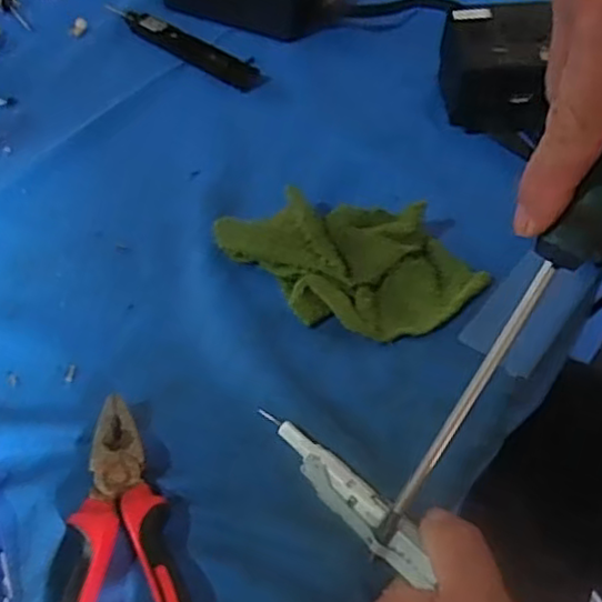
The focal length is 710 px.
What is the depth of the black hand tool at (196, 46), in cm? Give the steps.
Opposite edges: (110, 8), (263, 81)
Physical span parallel to the image plane ≈ 13.3 cm
Span in pixels = √((263 − 110)² + (81 − 8)²) = 170 px
Distance from the camera = focal length × physical span / span in pixels = 710 × 13.3 / 170 = 55.5 cm
